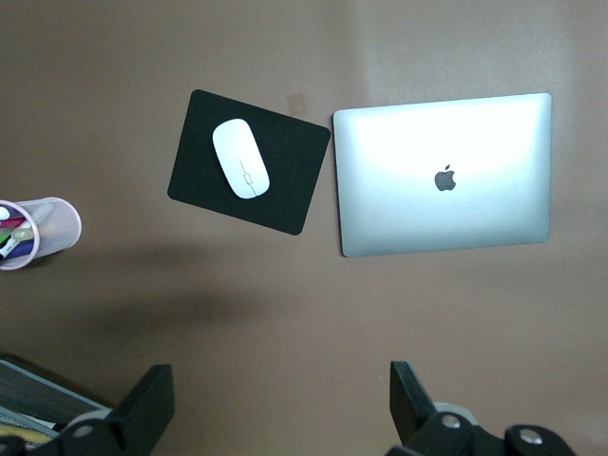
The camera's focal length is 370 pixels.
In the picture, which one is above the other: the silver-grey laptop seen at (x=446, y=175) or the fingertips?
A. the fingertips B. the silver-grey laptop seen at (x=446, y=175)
B
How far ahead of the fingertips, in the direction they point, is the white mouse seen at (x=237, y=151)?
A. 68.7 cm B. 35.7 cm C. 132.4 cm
B
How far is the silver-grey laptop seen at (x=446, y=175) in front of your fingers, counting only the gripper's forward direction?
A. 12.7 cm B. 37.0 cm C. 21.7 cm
B
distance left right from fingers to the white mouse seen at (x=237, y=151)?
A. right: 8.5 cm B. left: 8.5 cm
B
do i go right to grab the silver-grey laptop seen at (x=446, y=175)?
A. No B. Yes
B
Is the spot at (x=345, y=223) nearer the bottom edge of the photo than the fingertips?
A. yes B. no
B
